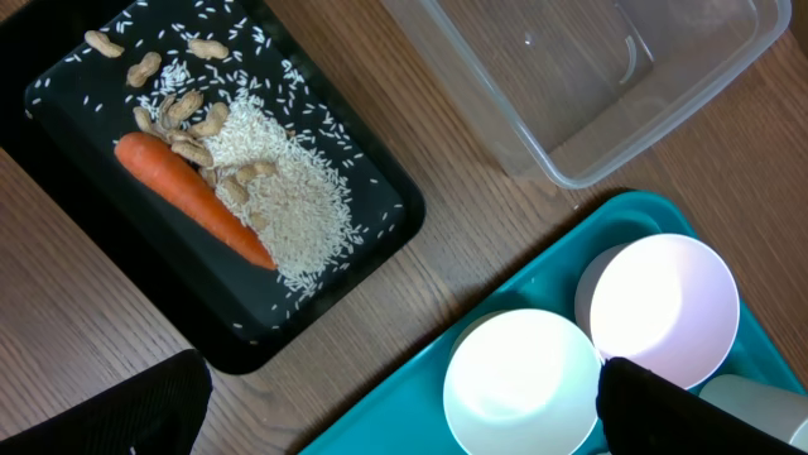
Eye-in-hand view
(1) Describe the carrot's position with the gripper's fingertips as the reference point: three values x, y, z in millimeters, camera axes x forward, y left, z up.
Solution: (182, 171, 78)
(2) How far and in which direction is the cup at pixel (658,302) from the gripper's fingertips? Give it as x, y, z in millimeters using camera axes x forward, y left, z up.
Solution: (238, -208, -27)
